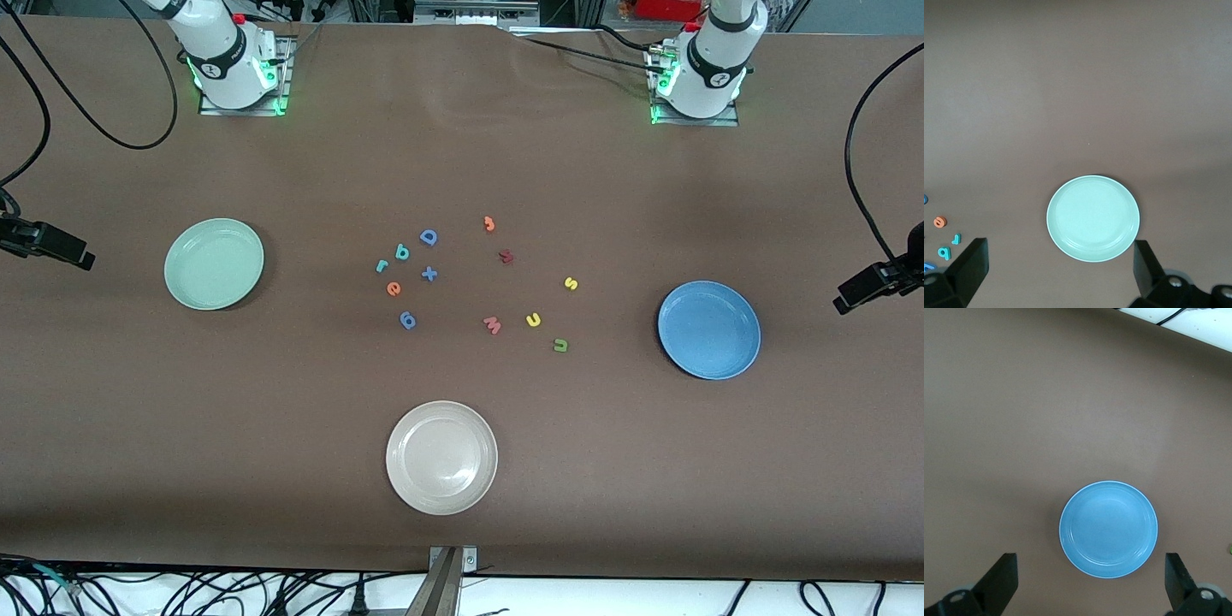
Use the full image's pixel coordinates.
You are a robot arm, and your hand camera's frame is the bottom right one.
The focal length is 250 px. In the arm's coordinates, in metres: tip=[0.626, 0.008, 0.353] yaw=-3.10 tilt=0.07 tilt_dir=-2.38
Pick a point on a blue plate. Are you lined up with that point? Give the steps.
Blue plate: at (1108, 529)
Spot straight below the gripper: (1093, 487)
Error right in the picture ≈ 0.028 m
Error up in the picture ≈ -0.091 m
Picture right, in the arm's axes = (cos(yaw), sin(yaw)) = (cos(-3.10), sin(-3.10)) = (-0.999, -0.042)
Picture up, in the arm's axes = (-sin(yaw), cos(yaw)) = (0.042, -0.999)
Move = error right * picture right + error up * picture up = 0.028 * (-0.999, -0.042) + (-0.091) * (0.042, -0.999) = (-0.032, 0.090) m
Target = tip + move = (0.626, 0.008) + (-0.032, 0.090) = (0.594, 0.098) m
Length of the move = sqrt((-0.032)^2 + 0.090^2) = 0.096 m
Lined up (within 0.02 m)? 0.096 >= 0.02, so no
